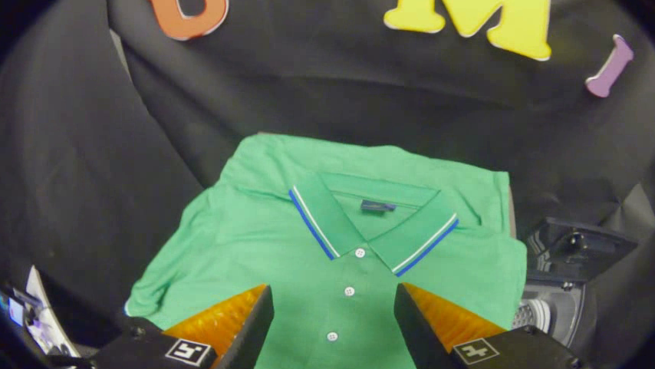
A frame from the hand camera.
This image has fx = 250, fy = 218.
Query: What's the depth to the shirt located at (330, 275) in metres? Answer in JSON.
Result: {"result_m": 0.195}
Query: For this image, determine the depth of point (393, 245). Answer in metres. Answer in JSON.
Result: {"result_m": 0.205}
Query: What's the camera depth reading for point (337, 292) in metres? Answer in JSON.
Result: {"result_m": 0.183}
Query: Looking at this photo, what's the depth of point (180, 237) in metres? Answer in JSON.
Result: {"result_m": 0.225}
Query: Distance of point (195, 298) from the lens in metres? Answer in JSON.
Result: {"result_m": 0.181}
